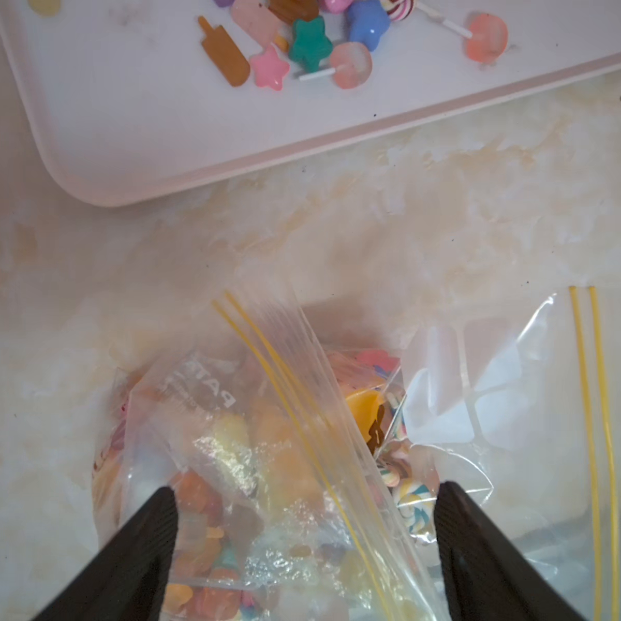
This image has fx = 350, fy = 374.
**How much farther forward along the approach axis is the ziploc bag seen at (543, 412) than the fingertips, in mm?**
118 millimeters ahead.

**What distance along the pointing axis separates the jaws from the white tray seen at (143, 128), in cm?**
That'd be 15.5 centimeters.

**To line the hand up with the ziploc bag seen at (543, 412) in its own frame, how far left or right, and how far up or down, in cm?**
It's 16.6 centimeters right and 8.1 centimeters down.

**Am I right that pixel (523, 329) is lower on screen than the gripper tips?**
No.

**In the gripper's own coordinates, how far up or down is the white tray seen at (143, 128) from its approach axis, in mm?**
Shift 83 millimeters up.

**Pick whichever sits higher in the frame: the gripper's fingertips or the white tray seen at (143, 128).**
The white tray seen at (143, 128) is higher in the frame.

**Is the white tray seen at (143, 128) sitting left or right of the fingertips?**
Left, that's it.

